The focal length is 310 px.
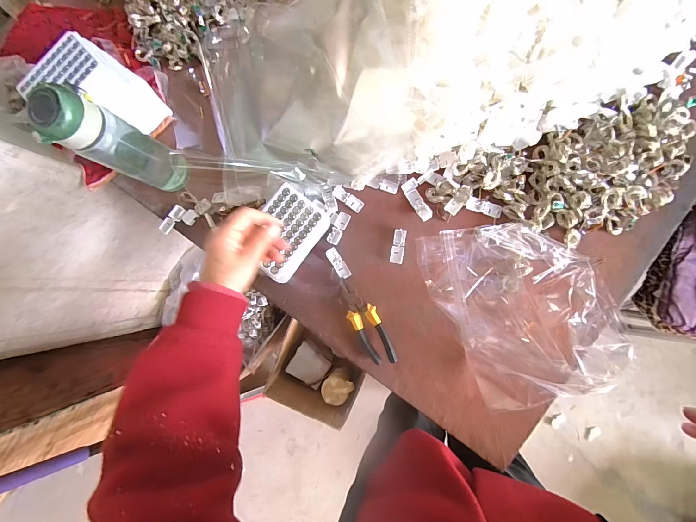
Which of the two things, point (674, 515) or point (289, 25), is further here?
point (674, 515)

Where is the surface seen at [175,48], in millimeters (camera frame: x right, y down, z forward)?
(-321, -396, 579)

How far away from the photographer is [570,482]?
3.526 ft

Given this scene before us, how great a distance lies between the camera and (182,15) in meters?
0.57

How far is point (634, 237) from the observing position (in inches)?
18.66

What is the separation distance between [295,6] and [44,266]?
673 mm

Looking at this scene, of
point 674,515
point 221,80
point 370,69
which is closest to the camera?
point 370,69

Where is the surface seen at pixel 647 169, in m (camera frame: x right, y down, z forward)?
(0.446, -0.137, 0.463)

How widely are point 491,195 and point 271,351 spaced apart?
1017 millimetres

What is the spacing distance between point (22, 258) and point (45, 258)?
0.117 ft

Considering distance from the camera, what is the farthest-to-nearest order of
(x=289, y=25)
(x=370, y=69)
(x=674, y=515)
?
(x=674, y=515)
(x=289, y=25)
(x=370, y=69)

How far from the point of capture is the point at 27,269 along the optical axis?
23.04 inches

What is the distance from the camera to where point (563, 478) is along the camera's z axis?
3.536ft

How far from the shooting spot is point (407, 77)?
45.0cm

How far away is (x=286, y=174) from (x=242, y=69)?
224mm

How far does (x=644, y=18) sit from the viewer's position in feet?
1.51

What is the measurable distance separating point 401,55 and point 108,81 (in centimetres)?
44.8

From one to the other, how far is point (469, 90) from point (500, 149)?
10.1 cm

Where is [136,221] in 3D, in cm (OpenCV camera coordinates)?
(-51.8, -9.6, 76.1)

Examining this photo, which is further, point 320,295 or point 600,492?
point 600,492

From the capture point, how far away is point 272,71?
55.4 cm

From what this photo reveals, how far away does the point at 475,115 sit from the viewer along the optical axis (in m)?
0.47
